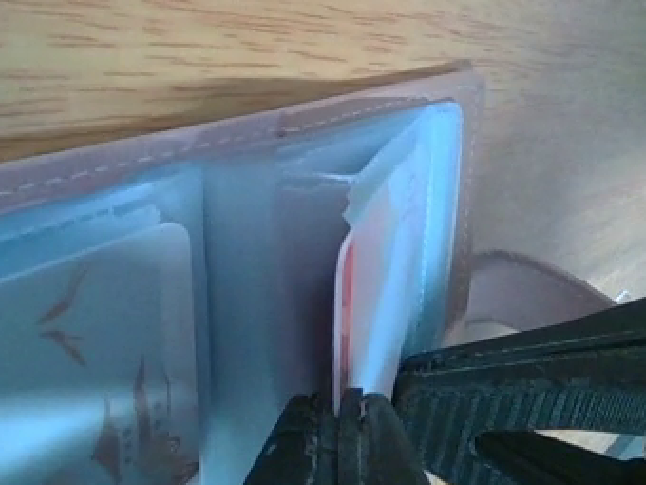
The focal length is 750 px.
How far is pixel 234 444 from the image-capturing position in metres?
0.113

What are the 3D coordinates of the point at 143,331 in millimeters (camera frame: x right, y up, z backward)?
(-23, -11, -97)

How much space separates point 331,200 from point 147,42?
0.036 metres

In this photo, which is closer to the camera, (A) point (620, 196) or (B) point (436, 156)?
(B) point (436, 156)

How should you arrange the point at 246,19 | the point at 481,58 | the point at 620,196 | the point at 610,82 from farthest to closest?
the point at 620,196, the point at 610,82, the point at 481,58, the point at 246,19

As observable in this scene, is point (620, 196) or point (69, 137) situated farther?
point (620, 196)

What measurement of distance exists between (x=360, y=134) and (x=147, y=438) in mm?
55

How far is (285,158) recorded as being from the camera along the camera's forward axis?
0.105 meters

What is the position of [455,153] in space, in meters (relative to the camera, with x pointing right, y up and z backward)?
(0.026, 0.018, -0.148)

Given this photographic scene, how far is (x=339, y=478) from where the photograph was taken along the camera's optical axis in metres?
0.079

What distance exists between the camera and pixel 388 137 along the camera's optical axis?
0.406 ft

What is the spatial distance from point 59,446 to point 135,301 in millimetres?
19

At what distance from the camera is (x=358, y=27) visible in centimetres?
11.3

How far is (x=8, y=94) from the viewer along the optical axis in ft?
0.242

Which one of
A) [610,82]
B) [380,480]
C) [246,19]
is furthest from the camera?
[610,82]

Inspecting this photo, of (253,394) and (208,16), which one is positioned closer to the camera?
(208,16)

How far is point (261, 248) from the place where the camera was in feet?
0.346

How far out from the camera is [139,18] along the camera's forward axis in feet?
0.271

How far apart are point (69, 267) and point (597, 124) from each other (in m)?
0.171

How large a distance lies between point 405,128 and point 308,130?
0.024m

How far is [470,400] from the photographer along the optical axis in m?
0.134

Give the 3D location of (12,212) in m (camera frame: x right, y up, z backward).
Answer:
(-0.033, 0.003, -0.078)
